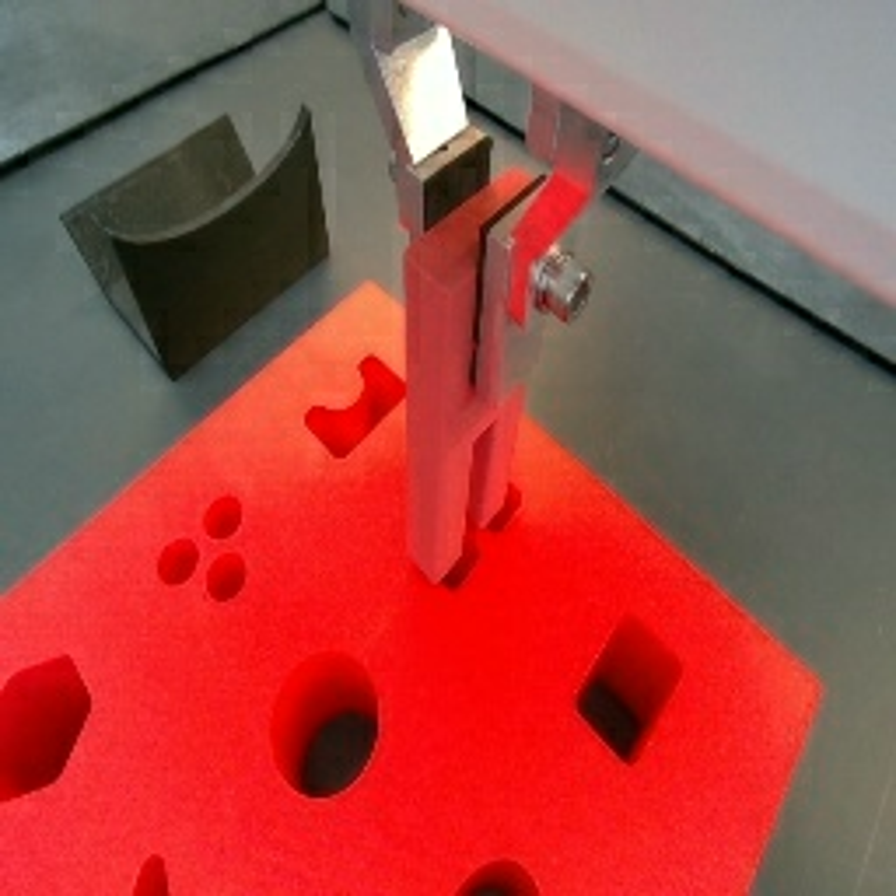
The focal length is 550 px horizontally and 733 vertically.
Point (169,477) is 2.0 in above the work surface.
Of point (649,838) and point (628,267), point (628,267) is lower.
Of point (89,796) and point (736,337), point (89,796) is higher.
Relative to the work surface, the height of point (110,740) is 2.1 in.
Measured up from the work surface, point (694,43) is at 8.1 in.
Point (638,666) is 1.2 in above the work surface.
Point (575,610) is 2.0 in above the work surface.
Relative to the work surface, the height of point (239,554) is 2.0 in.
